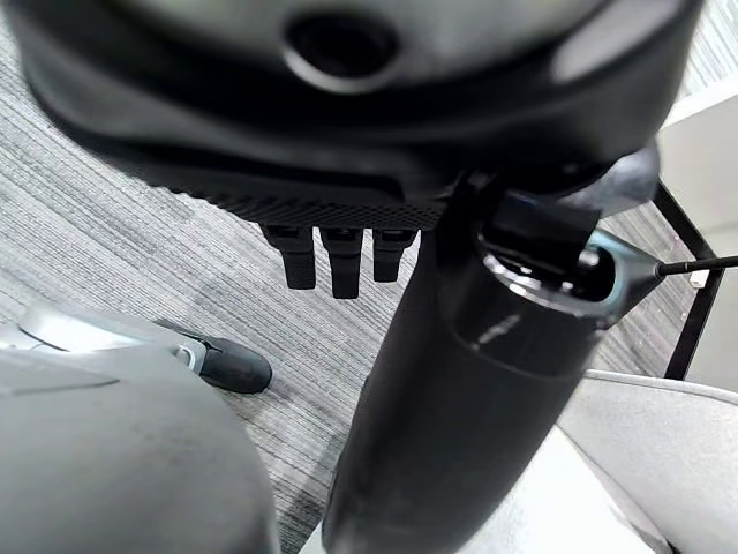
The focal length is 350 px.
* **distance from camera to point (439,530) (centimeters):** 8.7
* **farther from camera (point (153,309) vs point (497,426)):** point (153,309)
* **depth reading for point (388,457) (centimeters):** 8.2
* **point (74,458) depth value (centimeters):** 9.9
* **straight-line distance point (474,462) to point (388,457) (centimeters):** 2.0
